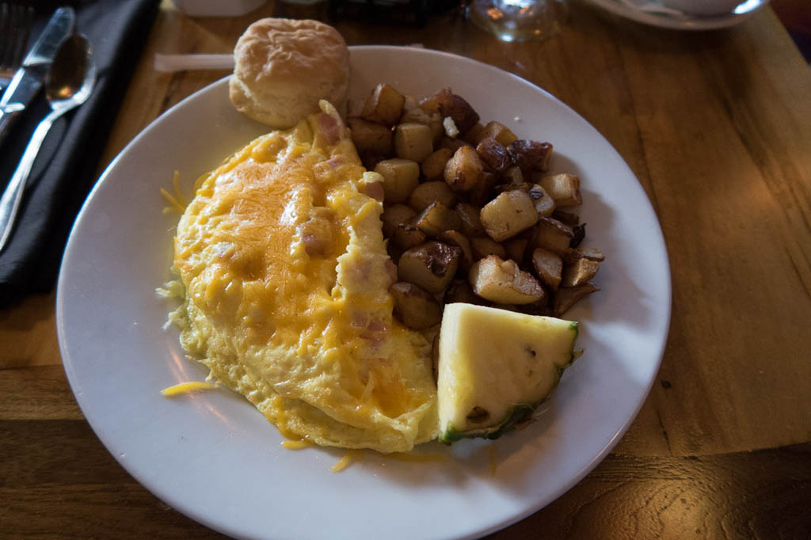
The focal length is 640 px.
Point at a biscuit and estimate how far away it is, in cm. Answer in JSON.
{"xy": [288, 70], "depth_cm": 34.8}
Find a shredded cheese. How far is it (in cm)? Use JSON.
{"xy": [187, 389], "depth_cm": 29.0}
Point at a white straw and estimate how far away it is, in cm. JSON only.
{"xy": [193, 62], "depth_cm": 43.4}
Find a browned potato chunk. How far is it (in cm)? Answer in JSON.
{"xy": [504, 282], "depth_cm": 29.6}
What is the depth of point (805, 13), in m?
0.556
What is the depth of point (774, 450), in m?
0.292
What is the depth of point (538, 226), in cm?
32.4
